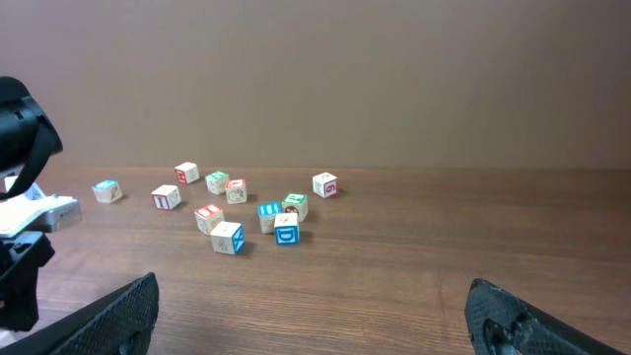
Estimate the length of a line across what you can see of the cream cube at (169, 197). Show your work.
Physical size ≈ 4.2 cm
Edge pixels: (153, 197), (180, 197)
Apparent size = 180 − 153 = 27 px
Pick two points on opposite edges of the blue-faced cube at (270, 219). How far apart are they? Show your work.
Physical size ≈ 4.2 cm
Edge pixels: (270, 202), (270, 233)
Apparent size = 233 − 202 = 31 px
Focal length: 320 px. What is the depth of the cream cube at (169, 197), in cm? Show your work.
Depth = focal length × physical size / apparent size = 320 × 4.2 / 27 = 49.8 cm
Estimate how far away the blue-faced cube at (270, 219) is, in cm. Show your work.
Depth = focal length × physical size / apparent size = 320 × 4.2 / 31 = 43.4 cm
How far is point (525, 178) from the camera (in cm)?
53.9
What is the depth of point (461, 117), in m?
0.563
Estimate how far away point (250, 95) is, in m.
0.604
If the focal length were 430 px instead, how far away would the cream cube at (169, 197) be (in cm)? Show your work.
Depth = focal length × physical size / apparent size = 430 × 4.2 / 27 = 66.9 cm
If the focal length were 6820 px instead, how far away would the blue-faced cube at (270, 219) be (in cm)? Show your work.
Depth = focal length × physical size / apparent size = 6820 × 4.2 / 31 = 924.0 cm
